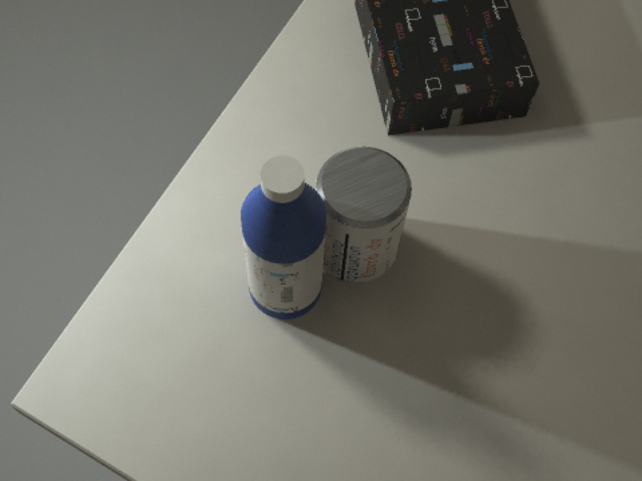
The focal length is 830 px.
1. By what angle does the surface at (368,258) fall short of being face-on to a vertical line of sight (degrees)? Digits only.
90
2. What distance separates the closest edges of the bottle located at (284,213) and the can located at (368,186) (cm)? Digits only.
0.4
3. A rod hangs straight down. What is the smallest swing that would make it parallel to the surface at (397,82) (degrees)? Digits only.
90
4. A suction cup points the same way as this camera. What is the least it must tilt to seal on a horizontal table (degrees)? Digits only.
27
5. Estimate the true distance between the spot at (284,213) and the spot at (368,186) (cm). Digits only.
9.6
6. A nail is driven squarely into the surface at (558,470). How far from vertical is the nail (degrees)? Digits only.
0
